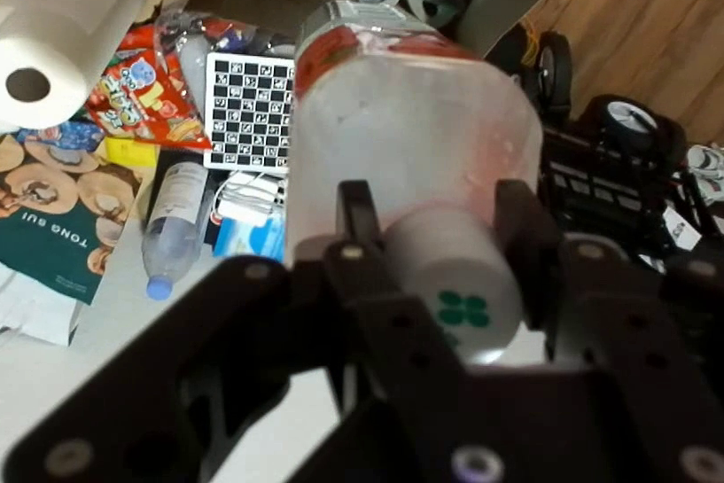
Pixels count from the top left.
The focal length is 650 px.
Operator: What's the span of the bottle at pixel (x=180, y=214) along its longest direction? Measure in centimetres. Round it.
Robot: 21 centimetres
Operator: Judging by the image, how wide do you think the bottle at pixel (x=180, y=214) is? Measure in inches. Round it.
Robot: 3 inches
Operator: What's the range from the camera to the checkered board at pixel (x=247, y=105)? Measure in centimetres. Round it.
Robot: 92 centimetres
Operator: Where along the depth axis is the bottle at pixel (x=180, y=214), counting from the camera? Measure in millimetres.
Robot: 905 millimetres
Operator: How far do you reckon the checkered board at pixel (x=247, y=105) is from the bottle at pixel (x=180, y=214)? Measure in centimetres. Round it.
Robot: 18 centimetres
